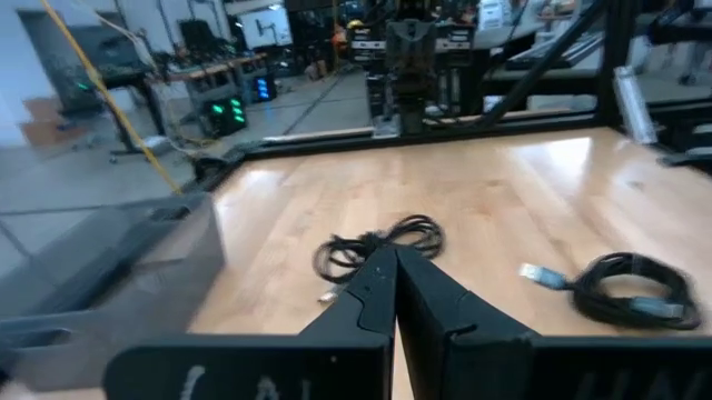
Operator: depth of the table seen at column 473, row 250
Options: 0.1 m | 0.4 m | 0.7 m | 0.2 m
Robot: 0.4 m
Operator: Who's farther from the camera here, the spot at column 221, row 122 or the spot at column 419, row 322?
Options: the spot at column 419, row 322 | the spot at column 221, row 122
Robot: the spot at column 221, row 122
Operator: hey which is further back, the spot at column 146, row 189 or the spot at column 451, row 311
Options: the spot at column 146, row 189 | the spot at column 451, row 311
Robot: the spot at column 146, row 189
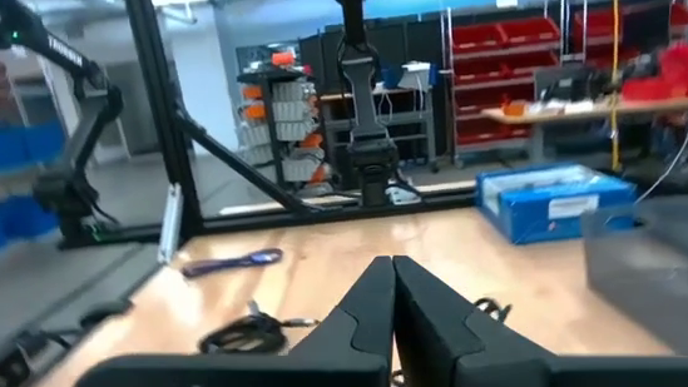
Operator: depth of the spot at column 110, row 336
Options: 0.7 m | 0.5 m
Robot: 0.5 m
Operator: Who's farther from the camera here, the spot at column 667, row 18 or the spot at column 207, row 92?
Options: the spot at column 667, row 18 | the spot at column 207, row 92
Robot: the spot at column 207, row 92
Operator: hey which is further back, the spot at column 219, row 103 or the spot at column 464, row 173
Options: the spot at column 219, row 103 | the spot at column 464, row 173
Robot: the spot at column 219, row 103
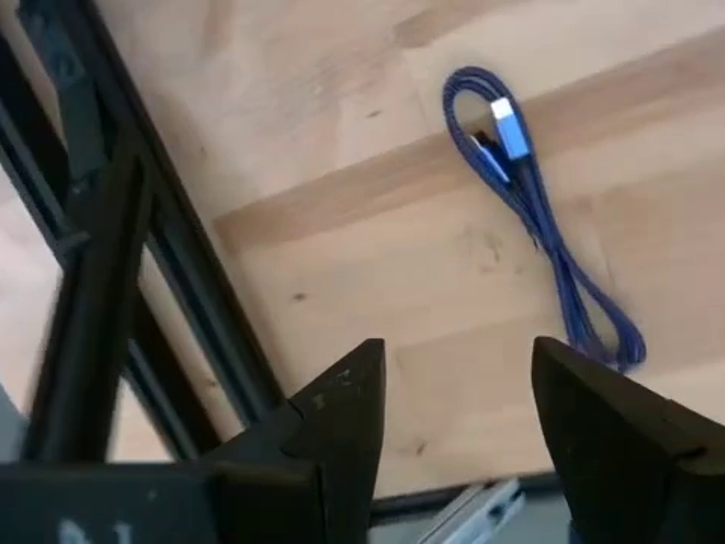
Operator: depth of the spot at column 547, row 463
Options: 0.4 m | 0.3 m | 0.6 m
Robot: 0.3 m
Operator: Who's farther from the camera here, the spot at column 561, row 331 or the spot at column 629, row 513?
Options: the spot at column 561, row 331 | the spot at column 629, row 513
Robot: the spot at column 561, row 331
